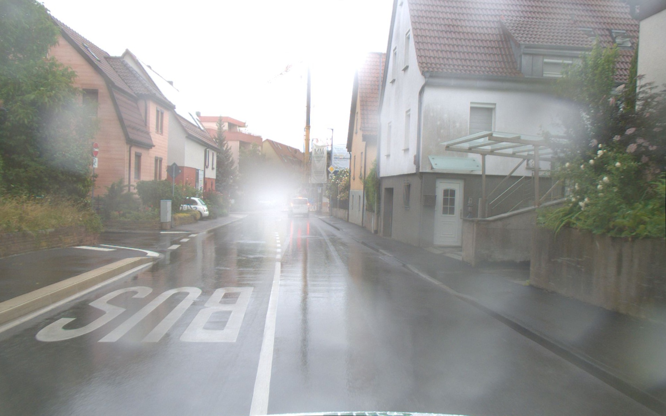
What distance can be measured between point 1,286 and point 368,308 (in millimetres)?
5459

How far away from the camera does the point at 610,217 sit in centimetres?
750

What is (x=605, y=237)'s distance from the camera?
25.0ft

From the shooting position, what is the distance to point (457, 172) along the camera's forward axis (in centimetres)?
1807

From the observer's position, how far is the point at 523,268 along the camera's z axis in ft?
41.6

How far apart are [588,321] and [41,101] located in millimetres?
14060

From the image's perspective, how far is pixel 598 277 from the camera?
25.4ft

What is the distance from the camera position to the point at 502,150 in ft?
54.8

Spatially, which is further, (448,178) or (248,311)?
(448,178)

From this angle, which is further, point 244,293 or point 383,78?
point 383,78

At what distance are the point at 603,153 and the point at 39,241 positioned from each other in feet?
39.5

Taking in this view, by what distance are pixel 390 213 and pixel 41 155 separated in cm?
1473

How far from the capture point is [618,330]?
6287 millimetres

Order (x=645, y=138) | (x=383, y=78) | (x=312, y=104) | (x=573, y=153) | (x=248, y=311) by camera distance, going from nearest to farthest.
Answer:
(x=248, y=311)
(x=645, y=138)
(x=573, y=153)
(x=383, y=78)
(x=312, y=104)

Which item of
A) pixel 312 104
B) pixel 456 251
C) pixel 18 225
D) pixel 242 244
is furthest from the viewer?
pixel 312 104

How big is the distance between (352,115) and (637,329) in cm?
3294

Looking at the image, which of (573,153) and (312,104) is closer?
(573,153)

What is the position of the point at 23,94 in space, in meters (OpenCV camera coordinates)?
(-8.52, -2.86, 15.16)

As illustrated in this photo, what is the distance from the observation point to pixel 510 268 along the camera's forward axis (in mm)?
12506

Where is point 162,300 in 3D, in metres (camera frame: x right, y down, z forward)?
(-2.67, 1.38, 8.48)

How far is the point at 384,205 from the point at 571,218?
56.1 feet

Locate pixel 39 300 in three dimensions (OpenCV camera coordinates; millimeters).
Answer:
(-3979, 1216, 7446)

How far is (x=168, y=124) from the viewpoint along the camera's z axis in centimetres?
3601
